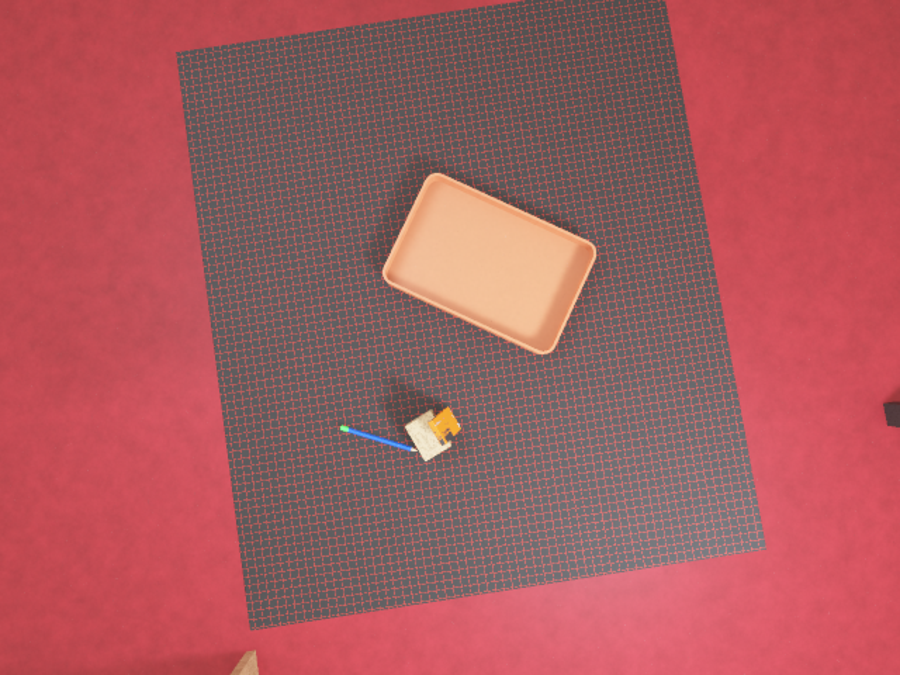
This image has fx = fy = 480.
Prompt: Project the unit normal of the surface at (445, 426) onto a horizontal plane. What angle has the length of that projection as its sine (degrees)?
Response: 65 degrees

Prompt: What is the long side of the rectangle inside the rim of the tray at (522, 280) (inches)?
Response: 11.7 inches

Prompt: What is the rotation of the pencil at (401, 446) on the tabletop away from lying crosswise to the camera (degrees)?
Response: 17 degrees

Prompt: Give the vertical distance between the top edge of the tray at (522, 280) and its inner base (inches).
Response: 0.9 inches

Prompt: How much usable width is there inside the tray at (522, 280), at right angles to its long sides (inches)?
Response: 7.6 inches

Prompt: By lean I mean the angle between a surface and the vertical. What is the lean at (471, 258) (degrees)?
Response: 90 degrees

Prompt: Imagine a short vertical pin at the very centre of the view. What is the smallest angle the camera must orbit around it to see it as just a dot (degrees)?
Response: 3 degrees

